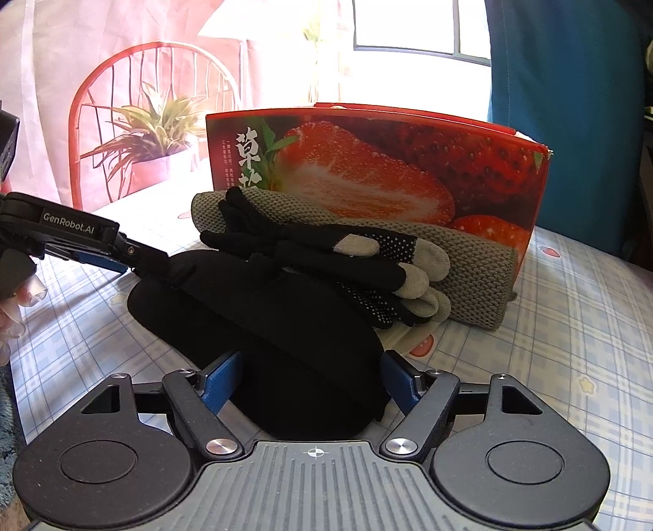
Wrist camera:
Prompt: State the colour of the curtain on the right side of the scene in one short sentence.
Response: The curtain is blue.

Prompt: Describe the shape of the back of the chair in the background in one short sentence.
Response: The chair back is a rounded arch with thin vertical spindles.

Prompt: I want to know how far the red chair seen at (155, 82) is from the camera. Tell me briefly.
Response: Roughly 44.0 centimetres from the viewpoint.

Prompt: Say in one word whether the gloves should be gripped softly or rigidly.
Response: Softly

